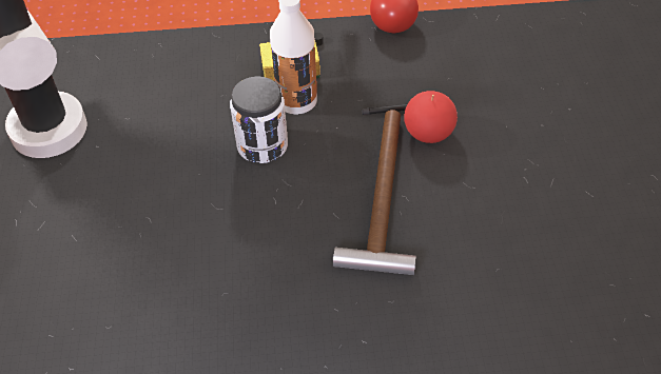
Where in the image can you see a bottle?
[294, 56]

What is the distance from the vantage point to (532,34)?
4.654ft

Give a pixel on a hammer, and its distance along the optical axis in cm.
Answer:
(380, 214), 115.8 cm

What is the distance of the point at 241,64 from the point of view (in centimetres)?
138.6

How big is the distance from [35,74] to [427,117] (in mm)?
562

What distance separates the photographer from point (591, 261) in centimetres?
113.3

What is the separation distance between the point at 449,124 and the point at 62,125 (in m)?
0.59

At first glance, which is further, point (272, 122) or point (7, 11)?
point (272, 122)

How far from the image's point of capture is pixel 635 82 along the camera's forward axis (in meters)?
1.34

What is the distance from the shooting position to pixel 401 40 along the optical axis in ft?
4.64

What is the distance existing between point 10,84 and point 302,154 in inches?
16.80

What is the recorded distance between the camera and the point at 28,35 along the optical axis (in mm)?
1111

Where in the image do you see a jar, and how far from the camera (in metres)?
[258,119], 1.174 metres

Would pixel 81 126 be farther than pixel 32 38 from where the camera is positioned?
Yes

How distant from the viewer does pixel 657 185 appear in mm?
1211

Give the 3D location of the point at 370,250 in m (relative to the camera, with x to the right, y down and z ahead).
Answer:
(0.054, 0.086, 1.124)

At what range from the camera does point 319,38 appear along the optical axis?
140.0 centimetres

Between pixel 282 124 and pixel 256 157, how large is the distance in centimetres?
6.7

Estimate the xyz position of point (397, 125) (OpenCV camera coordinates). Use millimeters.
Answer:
(104, -94, 1267)
